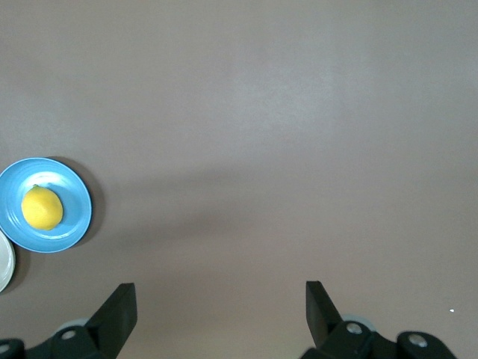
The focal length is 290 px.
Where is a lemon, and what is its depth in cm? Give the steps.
Position in the image: (42, 209)
Edges: (26, 193), (58, 225)
Apparent size = √((58 − 26)² + (225 − 193)²) = 45 px
True size ≈ 8.2 cm
Distance from the camera = focal length × true size / apparent size = 290 × 8.2 / 45 = 52.8 cm
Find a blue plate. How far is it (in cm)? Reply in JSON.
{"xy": [71, 217], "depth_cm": 59.3}
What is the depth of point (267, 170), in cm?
59.3
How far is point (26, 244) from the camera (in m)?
0.592
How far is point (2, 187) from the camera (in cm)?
56.9
